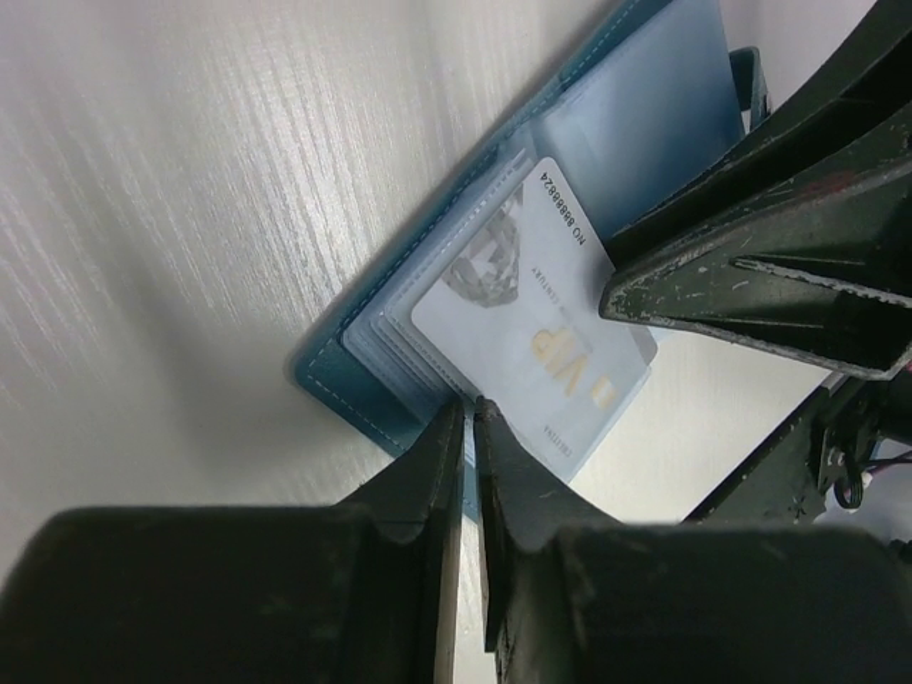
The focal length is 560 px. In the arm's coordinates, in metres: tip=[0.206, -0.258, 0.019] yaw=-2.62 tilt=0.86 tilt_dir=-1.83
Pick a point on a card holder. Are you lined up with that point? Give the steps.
Card holder: pixel (356, 364)
Spot straight below the gripper: (446, 403)
Offset right in the picture: about -0.028 m
Offset up in the picture: about 0.020 m
Picture right, in the arm's axes = (cos(yaw), sin(yaw)) = (cos(-2.62), sin(-2.62)) = (-0.867, -0.498)
Picture up, in the arm's axes = (-sin(yaw), cos(yaw)) = (0.498, -0.867)
Move = offset right * picture right + offset up * picture up = -0.028 * (-0.867, -0.498) + 0.020 * (0.498, -0.867) = (0.034, -0.003) m
Goal = tip + move = (0.206, -0.258) + (0.034, -0.003) = (0.240, -0.261) m
Distance to move = sqrt(0.034^2 + (-0.003)^2) = 0.034 m
Lined up (within 0.02 m)? 0.034 >= 0.02, so no
